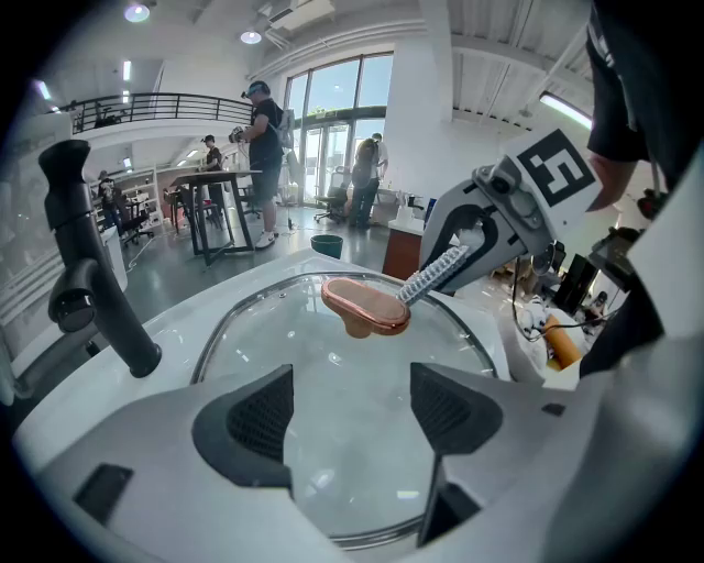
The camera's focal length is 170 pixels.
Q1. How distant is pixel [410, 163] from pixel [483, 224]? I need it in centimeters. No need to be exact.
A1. It comes to 349cm.

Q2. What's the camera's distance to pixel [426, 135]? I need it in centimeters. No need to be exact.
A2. Close to 232cm.

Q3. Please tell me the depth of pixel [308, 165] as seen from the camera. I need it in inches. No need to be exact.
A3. The depth is 151in.

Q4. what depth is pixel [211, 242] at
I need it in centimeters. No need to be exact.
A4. Estimated at 162cm.

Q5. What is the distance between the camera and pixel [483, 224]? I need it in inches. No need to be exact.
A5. Close to 6in.

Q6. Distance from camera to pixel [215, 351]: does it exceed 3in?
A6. yep

